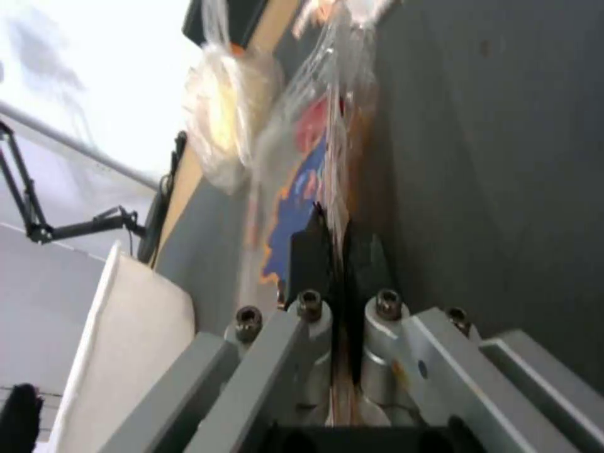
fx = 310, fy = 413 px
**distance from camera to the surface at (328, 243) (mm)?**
121

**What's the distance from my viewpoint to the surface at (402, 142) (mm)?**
155

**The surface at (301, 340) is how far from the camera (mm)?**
82

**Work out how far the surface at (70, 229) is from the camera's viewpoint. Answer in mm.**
741

